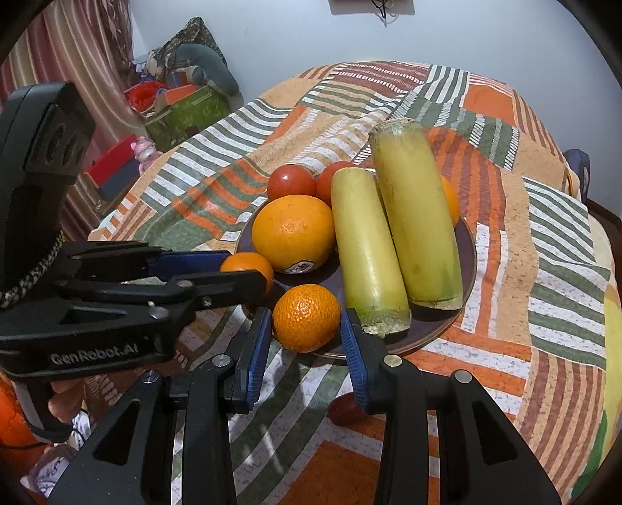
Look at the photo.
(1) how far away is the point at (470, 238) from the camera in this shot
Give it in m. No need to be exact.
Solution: 0.15 meters
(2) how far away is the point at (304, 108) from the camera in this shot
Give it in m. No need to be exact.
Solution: 0.38 meters
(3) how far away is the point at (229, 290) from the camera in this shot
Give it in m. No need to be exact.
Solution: 0.11 meters
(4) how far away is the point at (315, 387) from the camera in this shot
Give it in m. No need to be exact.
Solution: 0.13 meters
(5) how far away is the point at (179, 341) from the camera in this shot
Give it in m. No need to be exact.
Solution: 0.16 meters
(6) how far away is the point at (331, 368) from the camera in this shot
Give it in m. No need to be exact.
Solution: 0.13 meters
